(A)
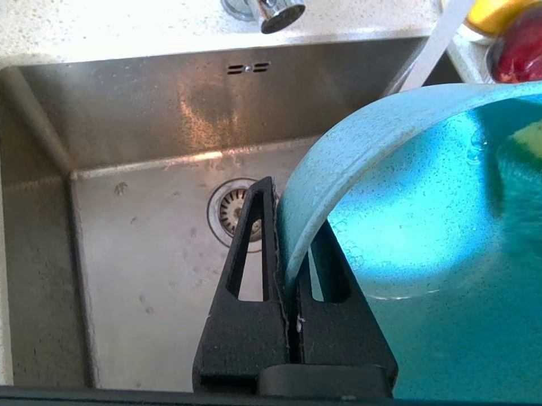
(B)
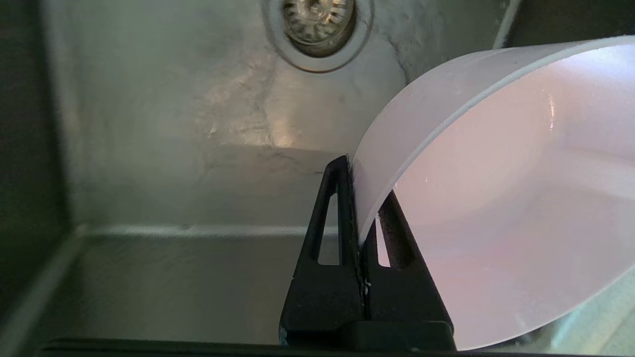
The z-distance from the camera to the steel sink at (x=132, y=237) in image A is 19.2 inches.
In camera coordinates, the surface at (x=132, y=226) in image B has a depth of 14.2 inches.
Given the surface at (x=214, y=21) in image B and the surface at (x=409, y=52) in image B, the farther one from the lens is the surface at (x=409, y=52) in image B.
